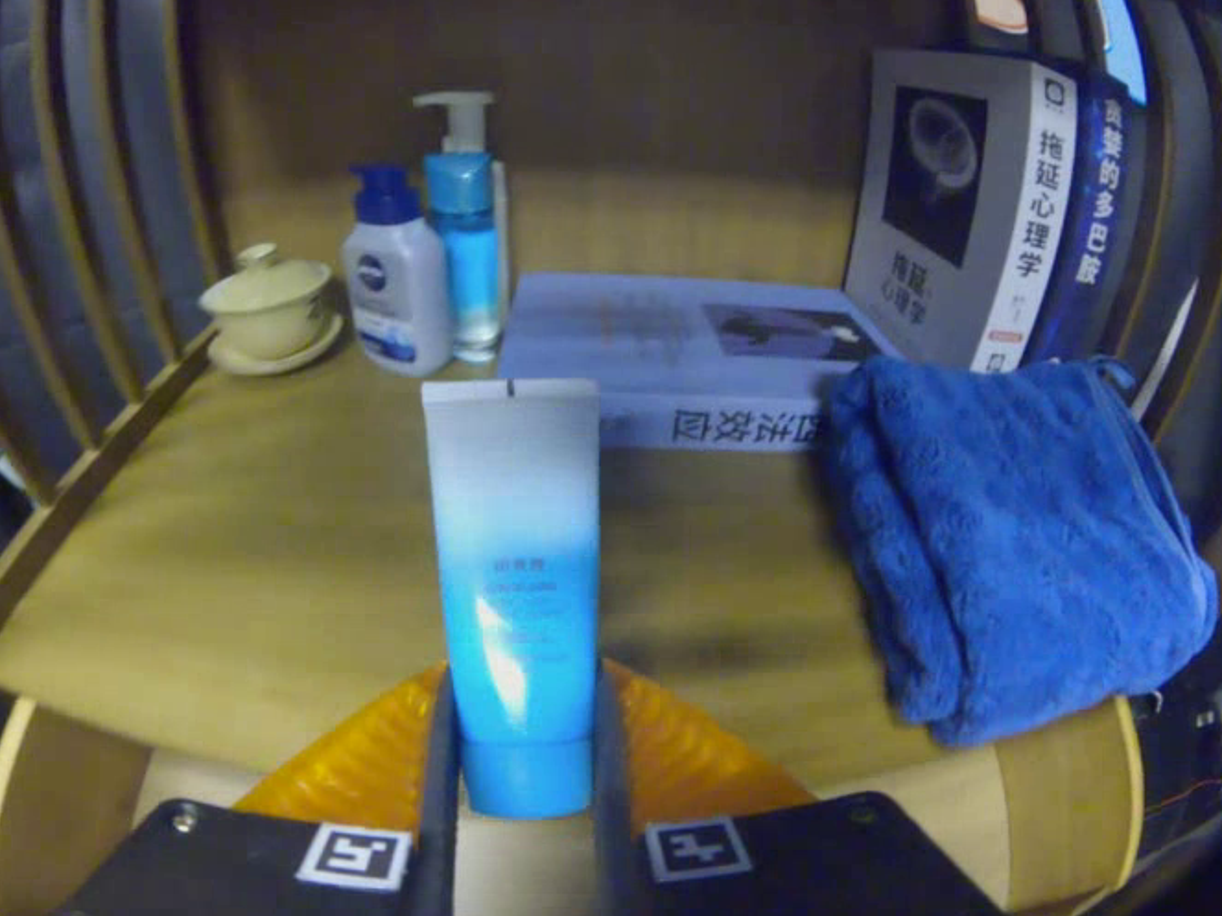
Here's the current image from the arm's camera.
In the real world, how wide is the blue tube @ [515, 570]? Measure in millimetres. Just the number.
32
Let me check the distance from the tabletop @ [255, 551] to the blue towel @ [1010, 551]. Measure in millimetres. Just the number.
287
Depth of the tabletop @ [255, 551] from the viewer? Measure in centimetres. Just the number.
23.6
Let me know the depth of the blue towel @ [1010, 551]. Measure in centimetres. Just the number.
14.6
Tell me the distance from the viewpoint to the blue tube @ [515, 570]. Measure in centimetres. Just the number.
11.8
